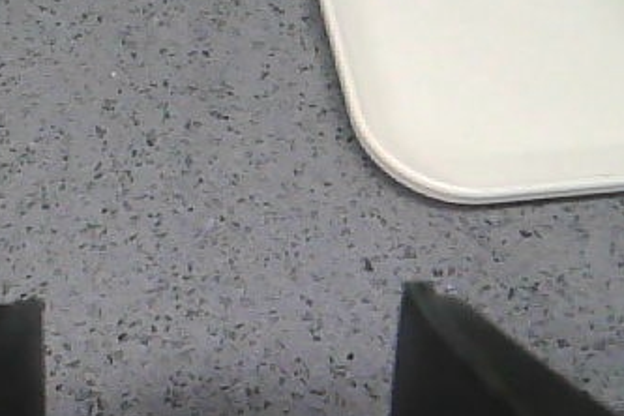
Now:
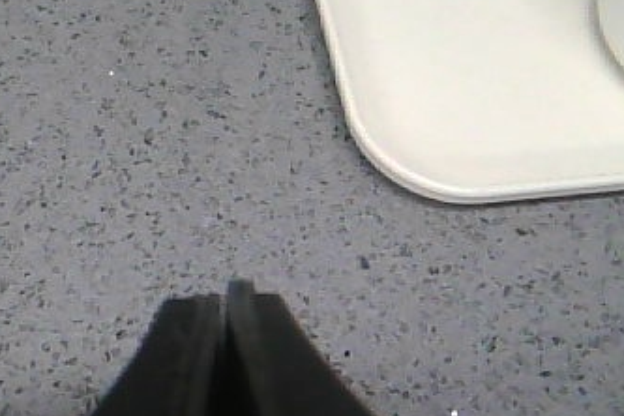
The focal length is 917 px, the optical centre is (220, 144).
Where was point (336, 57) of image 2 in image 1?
[339, 57]
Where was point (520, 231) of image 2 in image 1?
[524, 233]
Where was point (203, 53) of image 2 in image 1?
[206, 53]
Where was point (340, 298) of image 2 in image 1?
[343, 301]
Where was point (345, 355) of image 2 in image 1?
[349, 357]
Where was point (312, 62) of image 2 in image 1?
[315, 63]
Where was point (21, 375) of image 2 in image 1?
hidden
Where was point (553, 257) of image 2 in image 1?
[558, 259]
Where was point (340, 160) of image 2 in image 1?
[343, 161]
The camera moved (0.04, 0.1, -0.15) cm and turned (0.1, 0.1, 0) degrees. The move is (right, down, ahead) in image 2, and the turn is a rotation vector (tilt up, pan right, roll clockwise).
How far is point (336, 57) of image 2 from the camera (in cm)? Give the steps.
Same point in image 1: (339, 57)
Lens distortion: small
With the camera's turn undone = (339, 57) rotated by (-0.1, -0.1, 0) degrees = (337, 59)
Parallax in y = 59 - 57 = 2 px, too small to triangulate
Depth ~ 28.7 cm
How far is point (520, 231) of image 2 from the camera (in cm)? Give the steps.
Same point in image 1: (524, 233)
Lens distortion: small
With the camera's turn undone = (524, 233) rotated by (-0.1, -0.1, 0) degrees = (522, 235)
Parallax in y = 235 - 231 = 4 px, too small to triangulate
Depth ~ 27.8 cm
